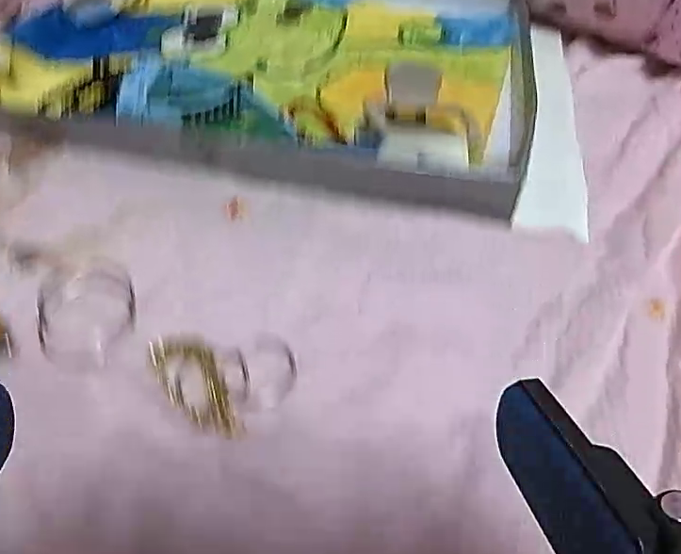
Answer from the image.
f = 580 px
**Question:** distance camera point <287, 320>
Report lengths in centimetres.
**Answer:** 24.1

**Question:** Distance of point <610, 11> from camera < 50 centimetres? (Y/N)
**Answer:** Y

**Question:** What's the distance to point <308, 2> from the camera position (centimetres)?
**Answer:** 44.0

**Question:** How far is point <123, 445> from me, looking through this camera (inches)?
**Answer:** 7.8

